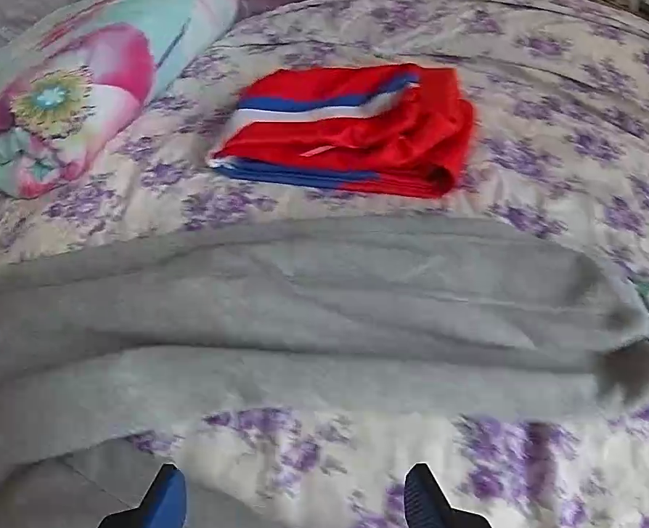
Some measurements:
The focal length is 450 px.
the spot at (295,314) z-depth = 10.1 inches
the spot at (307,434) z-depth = 9.1 inches
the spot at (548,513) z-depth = 7.5 inches
